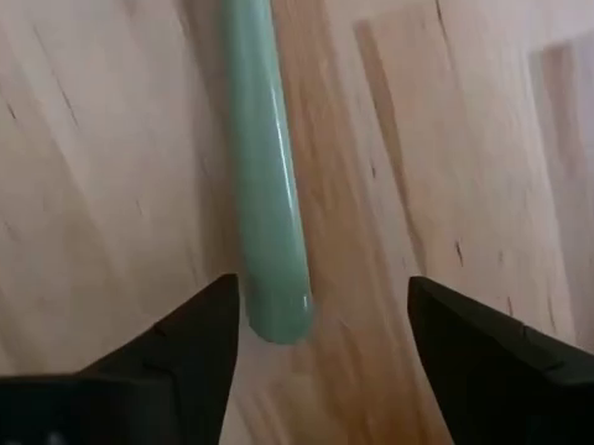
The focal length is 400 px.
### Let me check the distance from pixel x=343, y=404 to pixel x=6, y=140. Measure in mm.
approximately 133 mm

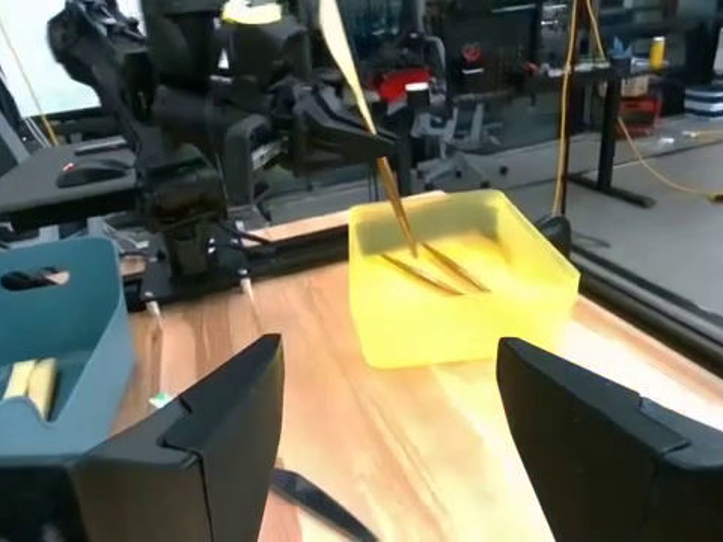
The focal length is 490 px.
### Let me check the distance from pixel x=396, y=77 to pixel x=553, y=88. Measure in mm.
approximately 758 mm

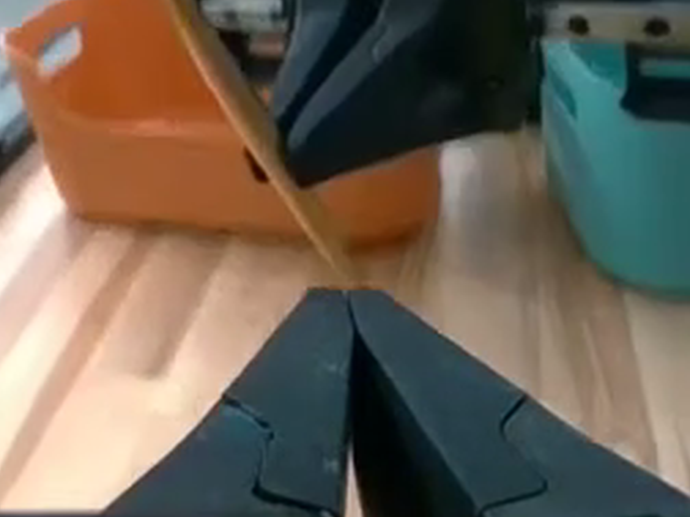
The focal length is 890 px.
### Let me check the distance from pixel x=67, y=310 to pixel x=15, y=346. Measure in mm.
approximately 36 mm

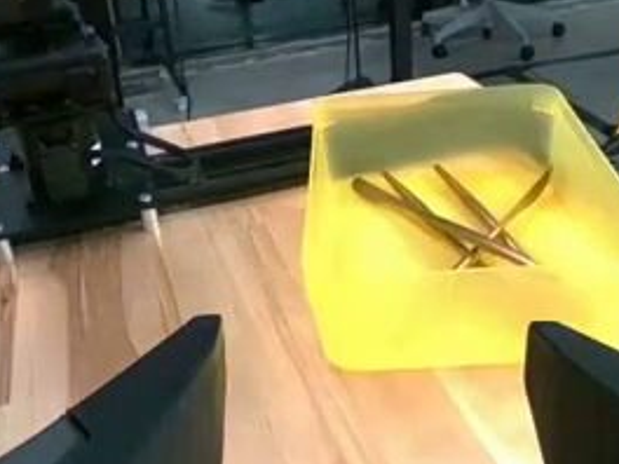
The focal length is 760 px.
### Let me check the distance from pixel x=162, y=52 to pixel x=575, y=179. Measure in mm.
approximately 3142 mm

